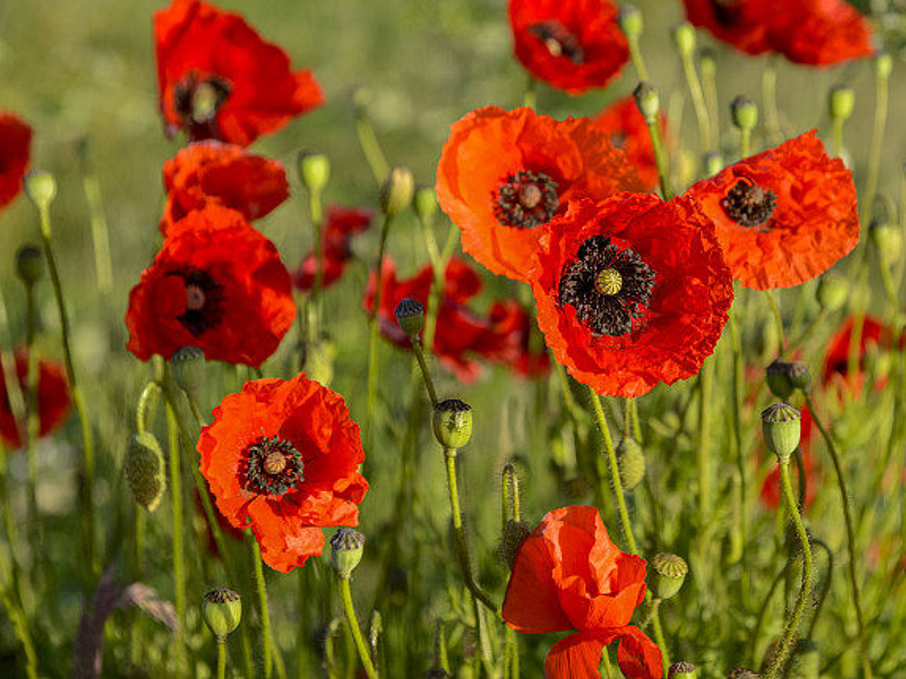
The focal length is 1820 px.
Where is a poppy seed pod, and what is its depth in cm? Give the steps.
Position in the image: (146, 469)
Edges: (141, 433), (150, 510)
Size in the image = sqrt((150 - 141)**2 + (510 - 433)**2) = 78 px
Real size ~ 2.3 cm
Distance from the camera = focal length * real size / size in the image = 1820 * 2.3 / 78 = 53.7 cm
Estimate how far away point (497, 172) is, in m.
0.562
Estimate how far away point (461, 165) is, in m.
0.552
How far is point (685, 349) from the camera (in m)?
0.509
